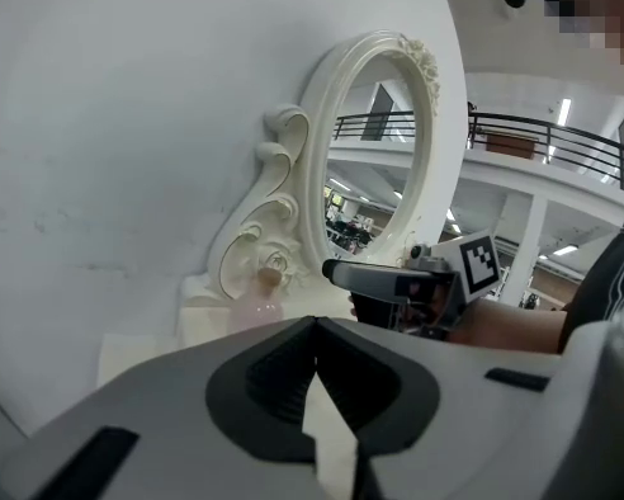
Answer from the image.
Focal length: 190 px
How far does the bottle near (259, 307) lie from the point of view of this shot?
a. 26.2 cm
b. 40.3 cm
a
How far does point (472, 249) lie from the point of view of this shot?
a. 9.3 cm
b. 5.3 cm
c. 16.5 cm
c
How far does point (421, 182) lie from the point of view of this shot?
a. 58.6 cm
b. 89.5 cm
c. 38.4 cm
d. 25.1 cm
a
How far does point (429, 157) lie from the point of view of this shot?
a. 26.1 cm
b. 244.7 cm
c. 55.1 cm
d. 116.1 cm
c
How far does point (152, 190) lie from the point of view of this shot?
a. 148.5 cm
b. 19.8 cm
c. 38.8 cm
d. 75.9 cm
b
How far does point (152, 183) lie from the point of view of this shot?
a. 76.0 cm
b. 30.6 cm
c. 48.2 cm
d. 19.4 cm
d
